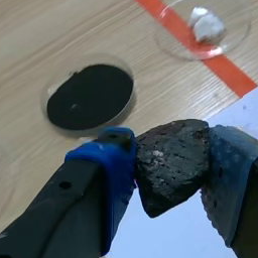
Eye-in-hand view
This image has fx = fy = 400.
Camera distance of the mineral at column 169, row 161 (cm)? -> about 11.8 centimetres
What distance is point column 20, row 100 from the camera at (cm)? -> about 39.1 centimetres
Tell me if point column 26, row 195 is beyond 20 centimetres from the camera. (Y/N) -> Y
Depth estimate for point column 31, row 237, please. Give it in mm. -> about 77 millimetres
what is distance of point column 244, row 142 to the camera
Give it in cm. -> about 11.3 centimetres
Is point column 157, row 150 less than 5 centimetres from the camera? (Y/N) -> N
